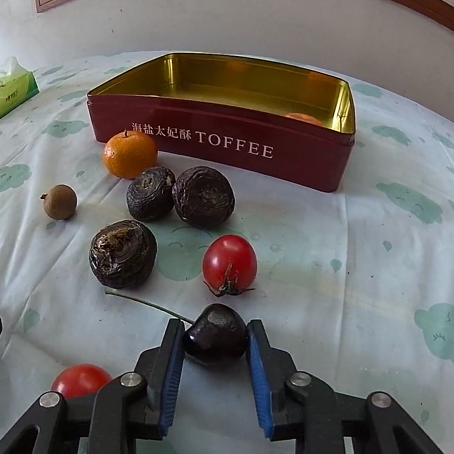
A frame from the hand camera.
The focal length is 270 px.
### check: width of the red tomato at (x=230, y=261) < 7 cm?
yes

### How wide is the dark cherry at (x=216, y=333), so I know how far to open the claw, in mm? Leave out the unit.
24

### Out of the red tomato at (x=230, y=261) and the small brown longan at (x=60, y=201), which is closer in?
red tomato

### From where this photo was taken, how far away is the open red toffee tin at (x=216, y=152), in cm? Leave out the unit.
20.4

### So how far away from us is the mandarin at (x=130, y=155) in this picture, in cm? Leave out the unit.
17.7

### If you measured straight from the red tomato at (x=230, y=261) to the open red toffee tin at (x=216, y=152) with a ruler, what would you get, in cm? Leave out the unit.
11.5

